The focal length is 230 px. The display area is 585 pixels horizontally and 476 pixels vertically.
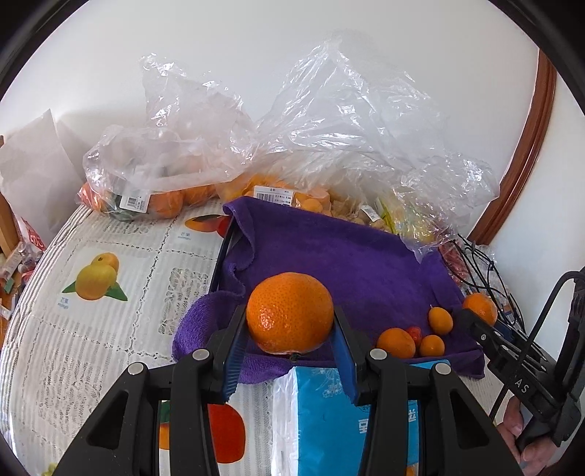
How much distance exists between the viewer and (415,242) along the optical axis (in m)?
0.27

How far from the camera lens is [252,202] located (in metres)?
0.28

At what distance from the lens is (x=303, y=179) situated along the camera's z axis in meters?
0.28

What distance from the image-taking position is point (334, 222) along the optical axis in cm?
30.8

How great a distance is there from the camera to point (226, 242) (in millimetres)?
223

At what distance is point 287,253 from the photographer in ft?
0.91

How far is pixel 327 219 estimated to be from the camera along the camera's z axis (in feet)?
1.00

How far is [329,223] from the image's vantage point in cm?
30.8

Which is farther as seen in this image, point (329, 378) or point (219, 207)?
point (219, 207)

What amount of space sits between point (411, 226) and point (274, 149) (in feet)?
0.69

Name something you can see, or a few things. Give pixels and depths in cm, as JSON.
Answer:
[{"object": "large orange", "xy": [290, 317], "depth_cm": 8.8}, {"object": "blue tissue pack", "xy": [339, 418], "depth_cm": 10.3}, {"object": "purple towel", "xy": [347, 256], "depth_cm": 30.6}]

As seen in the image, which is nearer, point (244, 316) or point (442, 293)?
point (244, 316)

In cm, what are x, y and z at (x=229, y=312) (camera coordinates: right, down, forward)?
(-5.1, 5.1, 18.5)

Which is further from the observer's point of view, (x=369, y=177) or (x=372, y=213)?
(x=372, y=213)

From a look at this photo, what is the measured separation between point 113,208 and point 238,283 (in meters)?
0.19

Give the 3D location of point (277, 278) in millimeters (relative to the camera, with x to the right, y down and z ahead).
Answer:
(-5, 11, 102)

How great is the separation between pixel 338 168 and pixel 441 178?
0.13m

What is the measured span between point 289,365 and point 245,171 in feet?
0.52
